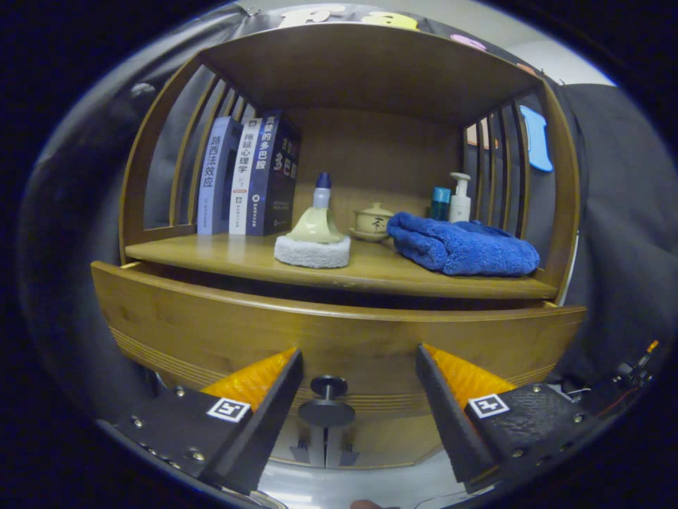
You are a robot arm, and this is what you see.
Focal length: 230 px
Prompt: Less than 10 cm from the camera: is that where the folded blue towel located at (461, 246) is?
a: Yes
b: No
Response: b: No

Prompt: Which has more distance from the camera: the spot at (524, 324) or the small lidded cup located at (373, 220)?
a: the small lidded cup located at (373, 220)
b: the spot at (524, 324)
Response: a: the small lidded cup located at (373, 220)

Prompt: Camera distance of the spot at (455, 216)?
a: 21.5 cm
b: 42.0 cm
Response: b: 42.0 cm

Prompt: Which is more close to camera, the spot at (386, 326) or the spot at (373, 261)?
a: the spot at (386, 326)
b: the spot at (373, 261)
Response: a: the spot at (386, 326)

